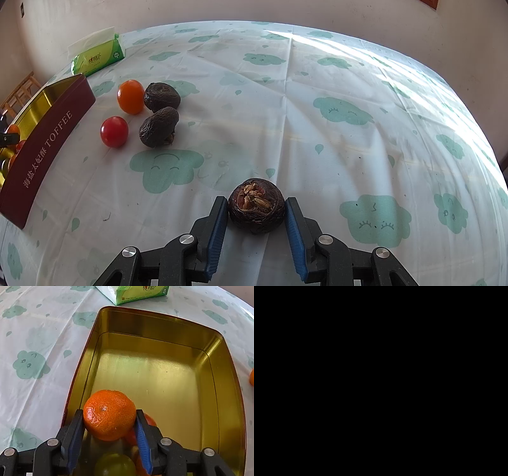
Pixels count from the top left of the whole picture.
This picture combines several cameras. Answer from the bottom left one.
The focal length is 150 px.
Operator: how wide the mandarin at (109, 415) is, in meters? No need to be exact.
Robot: 0.04 m.
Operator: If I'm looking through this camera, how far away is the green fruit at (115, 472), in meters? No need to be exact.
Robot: 0.10 m.
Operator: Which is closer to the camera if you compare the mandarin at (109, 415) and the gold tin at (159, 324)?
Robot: The mandarin.
